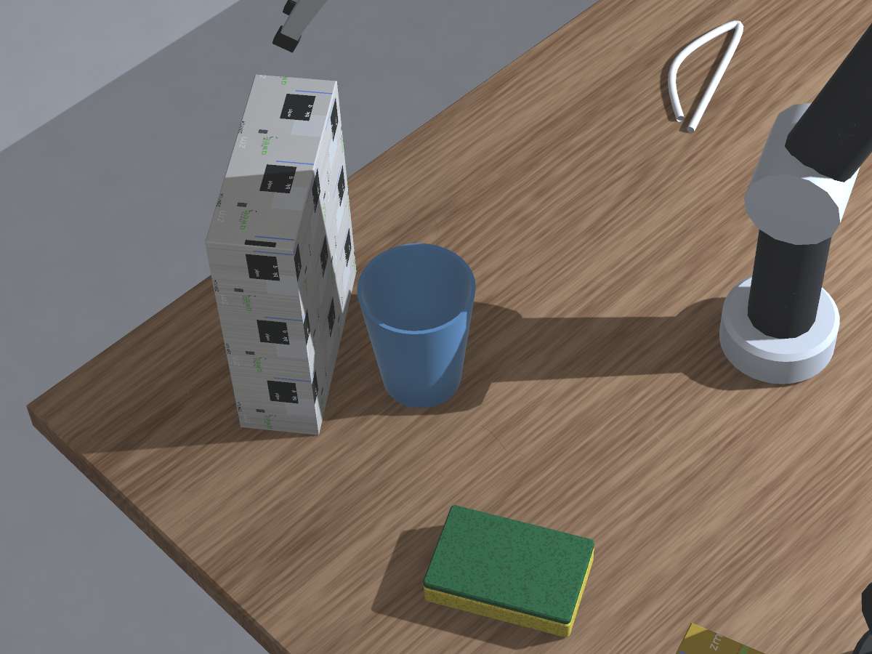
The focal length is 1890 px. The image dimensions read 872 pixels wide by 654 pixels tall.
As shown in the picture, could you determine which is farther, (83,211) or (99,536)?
(83,211)

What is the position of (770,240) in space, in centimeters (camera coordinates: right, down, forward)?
(23.4, -6.0, 132.2)

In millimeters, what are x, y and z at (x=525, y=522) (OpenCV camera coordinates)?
(62, 136, 1311)

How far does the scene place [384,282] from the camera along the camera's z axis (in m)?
1.380

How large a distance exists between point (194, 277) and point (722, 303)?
3.870 feet

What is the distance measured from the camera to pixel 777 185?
1.258 metres

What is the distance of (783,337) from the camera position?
1390mm

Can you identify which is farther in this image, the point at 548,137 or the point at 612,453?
the point at 548,137

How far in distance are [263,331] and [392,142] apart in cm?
137.4

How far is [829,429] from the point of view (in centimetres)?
138.2

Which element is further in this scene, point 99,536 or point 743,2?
point 99,536

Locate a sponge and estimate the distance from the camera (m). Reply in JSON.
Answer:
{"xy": [509, 570], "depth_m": 1.287}

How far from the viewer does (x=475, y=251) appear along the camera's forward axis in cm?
150.1

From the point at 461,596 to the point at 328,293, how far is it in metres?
0.247

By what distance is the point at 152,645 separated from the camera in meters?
2.160

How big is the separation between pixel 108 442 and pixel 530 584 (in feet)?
1.113

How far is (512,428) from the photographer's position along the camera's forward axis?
139.2 cm

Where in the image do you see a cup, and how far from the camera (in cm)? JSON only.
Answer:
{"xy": [418, 304], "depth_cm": 140.8}

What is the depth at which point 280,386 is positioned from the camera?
53.23 inches
